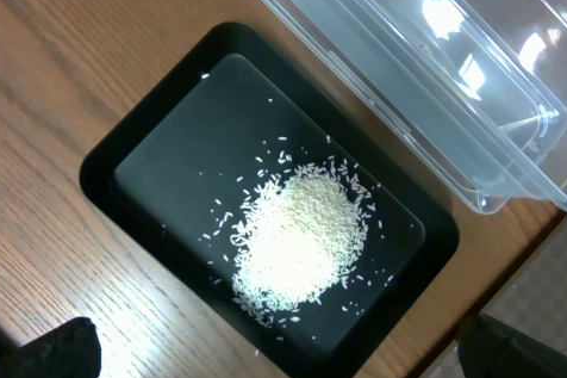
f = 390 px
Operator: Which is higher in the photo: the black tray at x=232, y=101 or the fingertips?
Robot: the black tray at x=232, y=101
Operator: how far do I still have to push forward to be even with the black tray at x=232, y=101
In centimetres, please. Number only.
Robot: 28.1
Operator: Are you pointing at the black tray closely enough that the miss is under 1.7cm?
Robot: nope
